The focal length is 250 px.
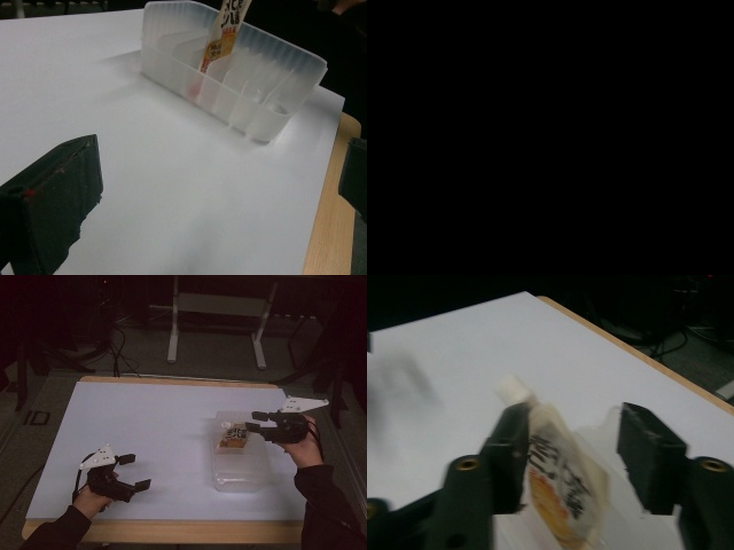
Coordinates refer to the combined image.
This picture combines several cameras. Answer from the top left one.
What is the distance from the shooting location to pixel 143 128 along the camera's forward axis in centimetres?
27.8

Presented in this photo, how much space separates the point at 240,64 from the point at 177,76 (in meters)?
0.12

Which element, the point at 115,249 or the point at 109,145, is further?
the point at 109,145

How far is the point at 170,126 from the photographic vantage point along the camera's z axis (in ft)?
0.95

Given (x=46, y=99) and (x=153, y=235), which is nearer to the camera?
(x=153, y=235)

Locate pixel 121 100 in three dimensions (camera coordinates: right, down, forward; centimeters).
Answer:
(-7.5, -4.5, 30.8)

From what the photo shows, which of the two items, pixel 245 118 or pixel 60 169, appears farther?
pixel 245 118

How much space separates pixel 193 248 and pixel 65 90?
0.23m

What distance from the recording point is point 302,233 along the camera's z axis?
21.9cm

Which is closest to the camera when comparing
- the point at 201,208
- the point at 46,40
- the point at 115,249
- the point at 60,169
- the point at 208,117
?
the point at 60,169

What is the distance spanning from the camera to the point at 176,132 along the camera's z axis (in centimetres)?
28.6

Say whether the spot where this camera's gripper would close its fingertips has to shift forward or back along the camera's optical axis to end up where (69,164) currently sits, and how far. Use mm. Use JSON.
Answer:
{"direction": "back", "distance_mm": 43}

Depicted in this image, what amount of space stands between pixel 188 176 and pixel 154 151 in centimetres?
4.4

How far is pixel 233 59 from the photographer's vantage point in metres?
0.39

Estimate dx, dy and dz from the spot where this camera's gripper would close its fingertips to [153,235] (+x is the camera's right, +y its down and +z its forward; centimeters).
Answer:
(-3.9, 6.6, 7.5)

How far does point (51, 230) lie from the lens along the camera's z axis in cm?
6.4

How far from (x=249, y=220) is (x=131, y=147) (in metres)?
0.13

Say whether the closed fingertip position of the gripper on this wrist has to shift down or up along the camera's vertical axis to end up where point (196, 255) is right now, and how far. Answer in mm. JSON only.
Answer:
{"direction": "down", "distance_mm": 80}

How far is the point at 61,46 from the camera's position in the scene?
372 millimetres

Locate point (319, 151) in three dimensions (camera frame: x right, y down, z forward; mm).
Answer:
(184, 19, 326)

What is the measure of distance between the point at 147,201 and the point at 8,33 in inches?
13.02

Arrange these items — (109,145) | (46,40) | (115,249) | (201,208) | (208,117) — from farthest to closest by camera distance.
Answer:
(46,40), (208,117), (109,145), (201,208), (115,249)

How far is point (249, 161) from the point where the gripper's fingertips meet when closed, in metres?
0.18

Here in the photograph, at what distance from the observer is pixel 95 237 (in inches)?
6.99

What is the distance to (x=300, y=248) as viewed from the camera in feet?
0.68

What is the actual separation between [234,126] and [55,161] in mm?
264

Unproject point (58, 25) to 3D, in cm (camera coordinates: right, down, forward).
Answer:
(-20.6, -18.4, 42.0)
